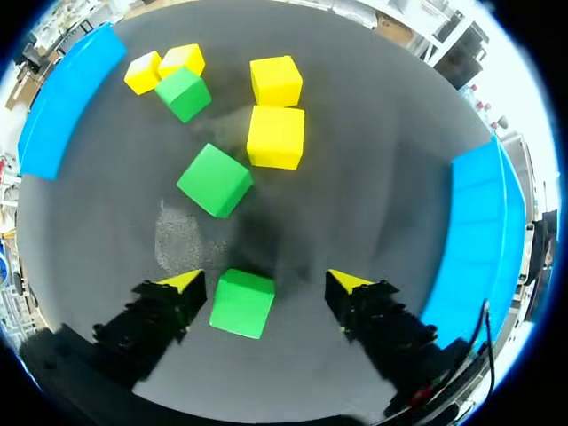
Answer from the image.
How far is point (287, 91) away from the green cube near (241, 303)? (Unit: cm) Digits only. Answer: 13.3
how far away is the green cube near (241, 303) from the camera in this shot
(Unit: cm) Digits only. Answer: 8.7
I want to know how far point (347, 93) is from the camera. (Unit: cm) Digits only. Answer: 12.6
Quick check: how far is point (314, 331) from point (347, 93)? (Unit: cm) Digits only. Answer: 18.5
